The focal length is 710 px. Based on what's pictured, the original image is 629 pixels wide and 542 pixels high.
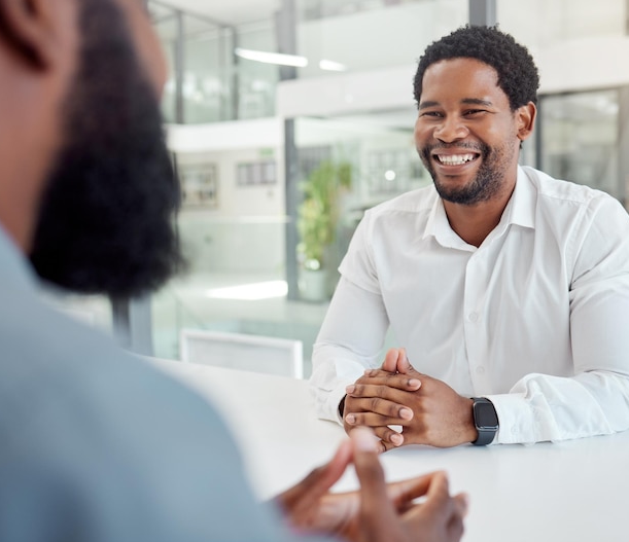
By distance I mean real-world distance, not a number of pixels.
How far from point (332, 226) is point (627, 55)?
1773 millimetres

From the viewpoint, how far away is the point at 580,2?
125 inches

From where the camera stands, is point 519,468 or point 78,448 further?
point 519,468

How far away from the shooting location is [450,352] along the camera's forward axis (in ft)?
6.34

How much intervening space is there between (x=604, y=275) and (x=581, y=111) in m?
1.78

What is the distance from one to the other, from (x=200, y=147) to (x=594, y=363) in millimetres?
3529

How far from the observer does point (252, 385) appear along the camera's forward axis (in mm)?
1936

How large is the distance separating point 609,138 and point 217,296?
2.72 m

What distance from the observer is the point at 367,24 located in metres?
3.88

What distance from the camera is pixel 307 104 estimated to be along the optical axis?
4.16m

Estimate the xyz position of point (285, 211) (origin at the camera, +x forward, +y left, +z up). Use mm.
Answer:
(4301, 175, 362)

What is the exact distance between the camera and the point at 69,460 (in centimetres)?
27

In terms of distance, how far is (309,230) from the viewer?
4211mm

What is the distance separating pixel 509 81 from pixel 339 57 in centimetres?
223

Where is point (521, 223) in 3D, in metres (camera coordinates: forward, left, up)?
(1.87, -0.55, 0.12)

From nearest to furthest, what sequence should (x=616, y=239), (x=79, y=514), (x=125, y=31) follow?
(x=79, y=514), (x=125, y=31), (x=616, y=239)

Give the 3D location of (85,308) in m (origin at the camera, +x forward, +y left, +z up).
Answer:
(0.64, 0.21, -0.03)

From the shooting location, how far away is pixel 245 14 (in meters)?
4.31

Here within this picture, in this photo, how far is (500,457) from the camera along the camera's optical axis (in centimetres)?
131

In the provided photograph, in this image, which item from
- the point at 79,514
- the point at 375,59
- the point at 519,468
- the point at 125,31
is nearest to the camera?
the point at 79,514

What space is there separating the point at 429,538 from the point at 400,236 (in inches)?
60.1

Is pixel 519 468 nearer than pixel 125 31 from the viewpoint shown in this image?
No
